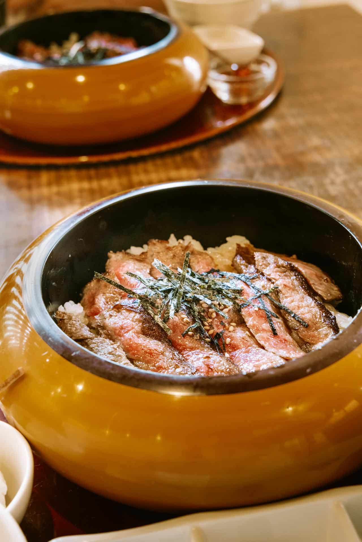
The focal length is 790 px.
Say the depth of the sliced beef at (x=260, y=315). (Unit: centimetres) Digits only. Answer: 41.5
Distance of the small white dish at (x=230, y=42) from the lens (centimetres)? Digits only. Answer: 75.8
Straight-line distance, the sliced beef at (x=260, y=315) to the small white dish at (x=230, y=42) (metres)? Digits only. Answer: 0.420
